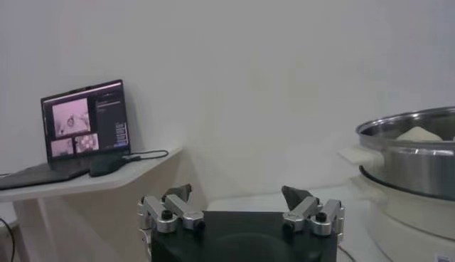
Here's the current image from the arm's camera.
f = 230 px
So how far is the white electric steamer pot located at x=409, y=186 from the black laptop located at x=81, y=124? 95.2cm
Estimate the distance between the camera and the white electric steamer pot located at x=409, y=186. 31.7cm
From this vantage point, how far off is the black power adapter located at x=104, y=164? 56.1cm
